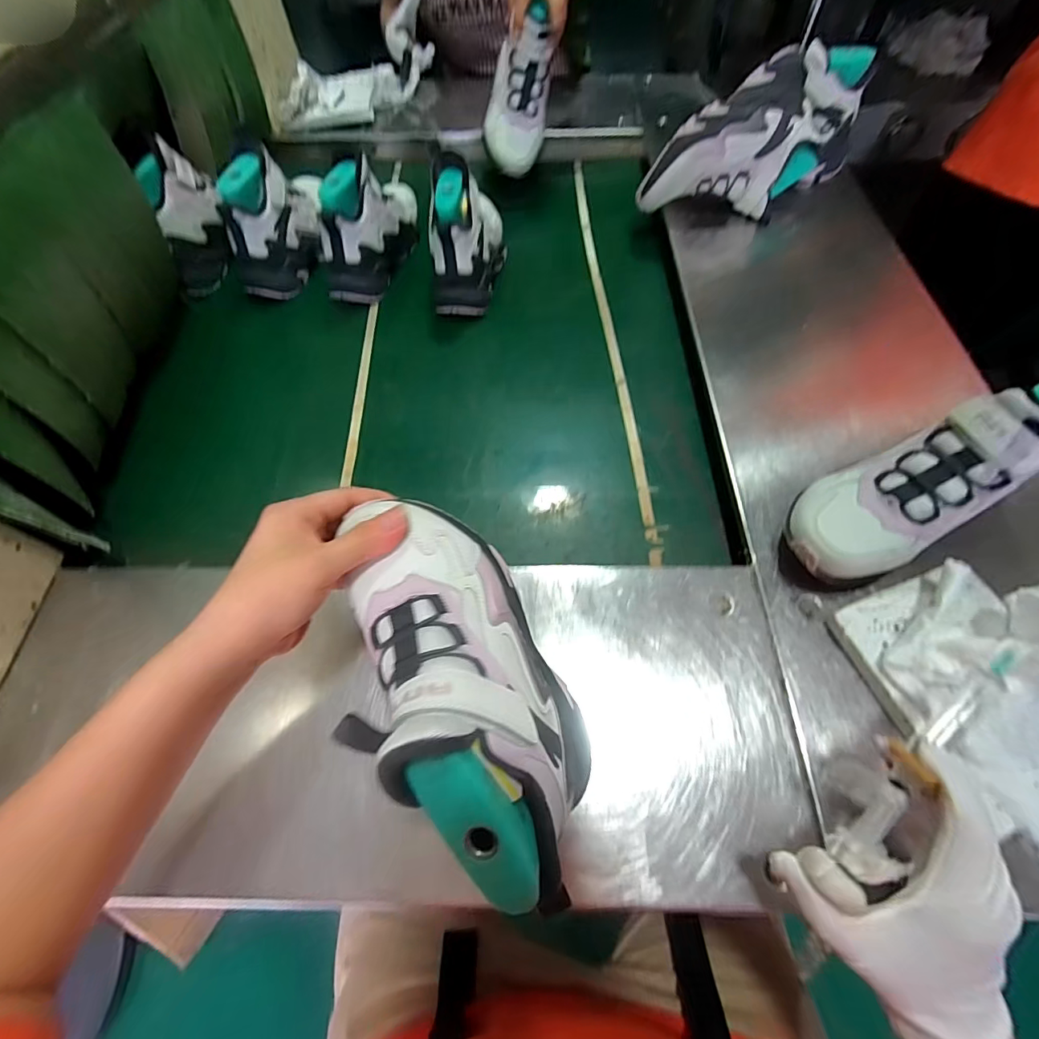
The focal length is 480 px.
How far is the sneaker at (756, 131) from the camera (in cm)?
63.6
